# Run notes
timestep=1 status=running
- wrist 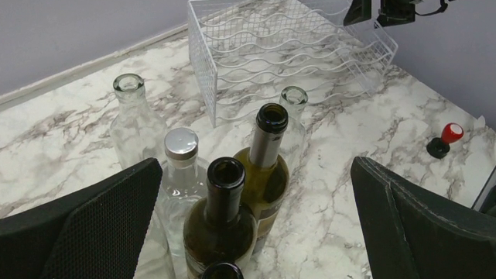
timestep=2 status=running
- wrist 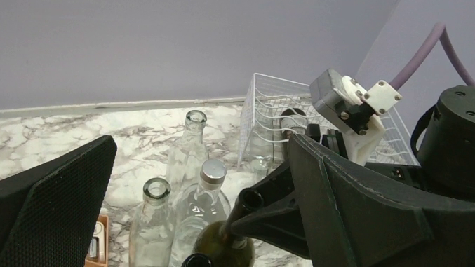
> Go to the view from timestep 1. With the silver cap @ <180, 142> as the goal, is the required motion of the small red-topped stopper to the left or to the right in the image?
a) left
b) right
a
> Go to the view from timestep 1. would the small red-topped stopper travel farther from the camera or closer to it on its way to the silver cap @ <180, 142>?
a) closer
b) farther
a
